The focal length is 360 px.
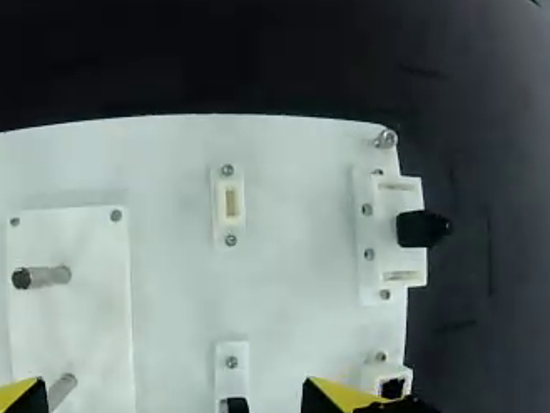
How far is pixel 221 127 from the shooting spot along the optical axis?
166mm

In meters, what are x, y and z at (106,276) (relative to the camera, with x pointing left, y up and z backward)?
(0.072, -0.029, -0.137)

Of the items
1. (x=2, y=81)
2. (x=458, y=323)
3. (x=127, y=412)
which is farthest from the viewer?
(x=458, y=323)

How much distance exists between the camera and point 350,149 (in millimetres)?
180

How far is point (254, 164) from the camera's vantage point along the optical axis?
0.548 ft

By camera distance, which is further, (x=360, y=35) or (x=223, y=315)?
(x=360, y=35)

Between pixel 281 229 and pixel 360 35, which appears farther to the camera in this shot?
pixel 360 35

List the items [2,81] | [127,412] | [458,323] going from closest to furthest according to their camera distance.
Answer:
[127,412] < [2,81] < [458,323]

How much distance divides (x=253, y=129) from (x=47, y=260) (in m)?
0.114

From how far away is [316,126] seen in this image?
0.584ft

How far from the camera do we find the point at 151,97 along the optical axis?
16.9cm

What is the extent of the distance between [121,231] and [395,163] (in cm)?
14.3

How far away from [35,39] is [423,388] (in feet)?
1.024

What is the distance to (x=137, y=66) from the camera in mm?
170

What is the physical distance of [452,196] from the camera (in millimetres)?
205

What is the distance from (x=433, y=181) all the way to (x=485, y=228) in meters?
0.054

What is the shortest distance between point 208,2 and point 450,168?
0.579 ft

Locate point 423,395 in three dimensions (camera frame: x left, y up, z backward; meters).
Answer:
(-0.098, -0.108, -0.182)

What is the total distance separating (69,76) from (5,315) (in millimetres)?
131

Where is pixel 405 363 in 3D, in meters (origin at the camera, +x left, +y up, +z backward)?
(-0.080, -0.085, -0.181)

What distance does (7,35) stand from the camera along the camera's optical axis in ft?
0.507

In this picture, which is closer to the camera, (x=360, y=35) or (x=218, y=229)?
(x=218, y=229)

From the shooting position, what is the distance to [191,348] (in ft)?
0.481
